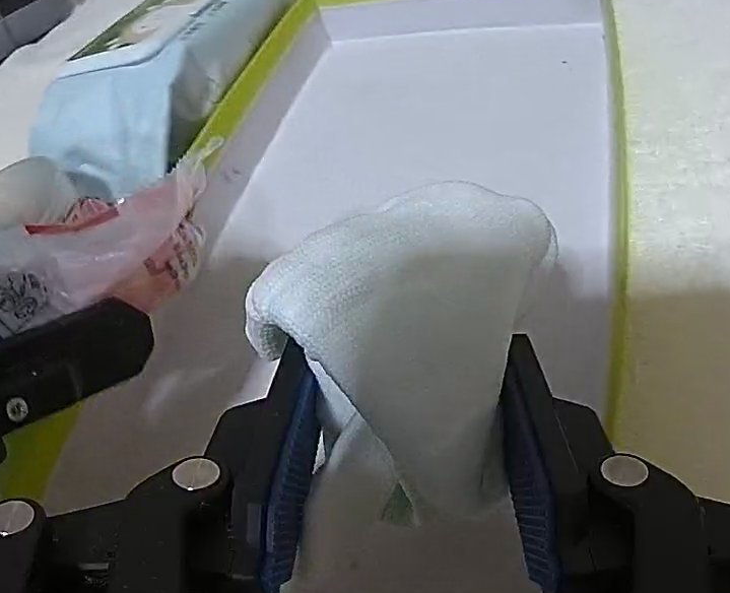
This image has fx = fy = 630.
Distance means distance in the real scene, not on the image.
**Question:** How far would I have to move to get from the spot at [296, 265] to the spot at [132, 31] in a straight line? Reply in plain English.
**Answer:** Roughly 18.9 cm.

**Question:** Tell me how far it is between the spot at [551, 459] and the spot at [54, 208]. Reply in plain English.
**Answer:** It comes to 17.6 cm.

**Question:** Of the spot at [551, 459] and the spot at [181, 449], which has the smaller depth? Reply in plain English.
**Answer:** The nearer one is the spot at [551, 459].

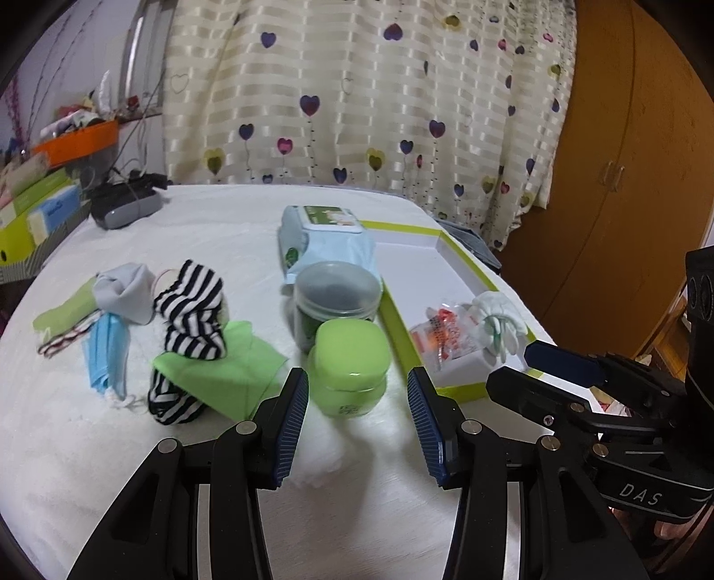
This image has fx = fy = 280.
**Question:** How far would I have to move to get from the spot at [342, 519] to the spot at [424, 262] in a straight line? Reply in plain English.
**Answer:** Roughly 34.2 cm.

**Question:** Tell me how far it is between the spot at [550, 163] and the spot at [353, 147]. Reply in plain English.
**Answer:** It comes to 76.3 cm.

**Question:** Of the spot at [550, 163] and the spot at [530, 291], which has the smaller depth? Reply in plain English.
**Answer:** The nearer one is the spot at [550, 163].

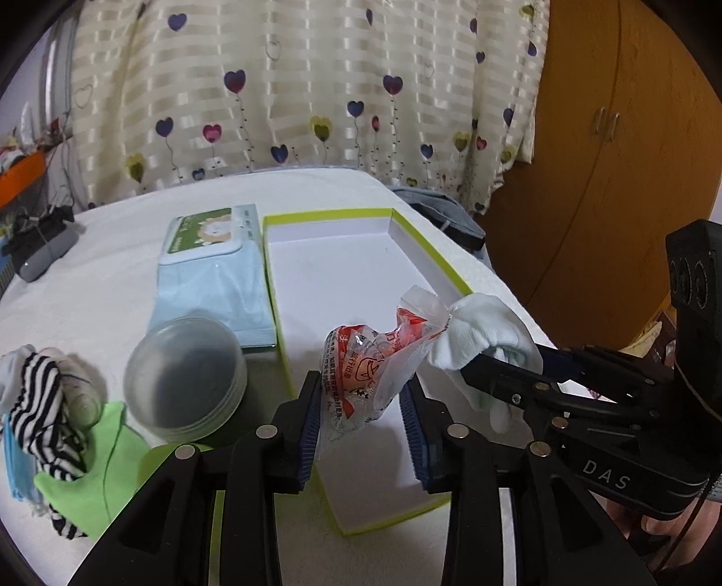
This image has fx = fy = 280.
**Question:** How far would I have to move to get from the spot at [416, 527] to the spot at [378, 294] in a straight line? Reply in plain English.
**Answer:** Roughly 18.9 cm.

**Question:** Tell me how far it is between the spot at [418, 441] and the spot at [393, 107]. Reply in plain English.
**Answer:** It comes to 85.6 cm.

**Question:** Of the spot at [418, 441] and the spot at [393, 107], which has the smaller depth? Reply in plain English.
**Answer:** The nearer one is the spot at [418, 441].

